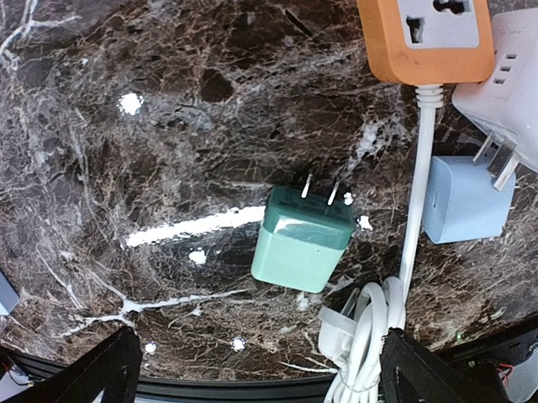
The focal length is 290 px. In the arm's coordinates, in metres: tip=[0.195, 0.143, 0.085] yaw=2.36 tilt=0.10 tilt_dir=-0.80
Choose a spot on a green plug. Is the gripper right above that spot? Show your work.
Green plug: pixel (305, 231)
Where the gripper would land: (272, 265)
Error right in the picture ≈ 0.015 m
Error up in the picture ≈ 0.020 m
Picture right, in the arm's axes = (cos(yaw), sin(yaw)) = (cos(2.36), sin(2.36)) = (-0.710, 0.704)
Picture up, in the arm's axes = (-sin(yaw), cos(yaw)) = (-0.704, -0.710)
Move = error right × picture right + error up × picture up = 0.015 × (-0.710, 0.704) + 0.020 × (-0.704, -0.710) = (-0.025, -0.004) m
Goal = tip + move = (0.195, 0.143) + (-0.025, -0.004) = (0.170, 0.139) m
Distance to move = √((-0.025)² + (-0.004)²) = 0.025 m
Lined up (within 0.02 m)? 0.025 ≥ 0.02, so no
